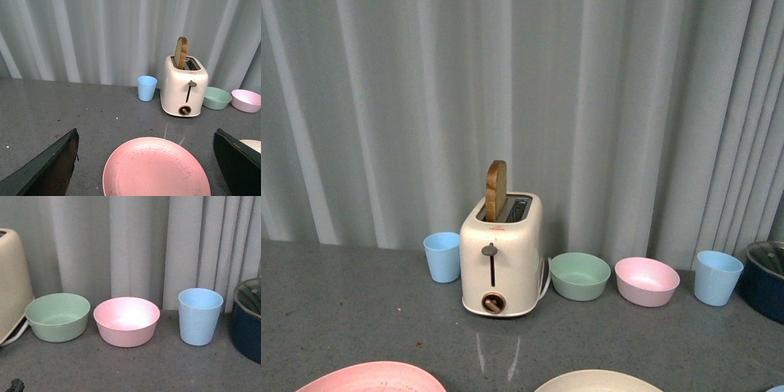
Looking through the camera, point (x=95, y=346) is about 589 mm away.
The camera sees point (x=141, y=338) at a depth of 582 mm.
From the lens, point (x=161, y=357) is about 566 mm away.
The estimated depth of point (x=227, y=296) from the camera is 688 mm.
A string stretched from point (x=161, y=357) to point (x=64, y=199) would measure 324 mm.
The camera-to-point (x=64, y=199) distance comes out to 620 mm.
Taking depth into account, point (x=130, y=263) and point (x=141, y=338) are 156 mm apart.
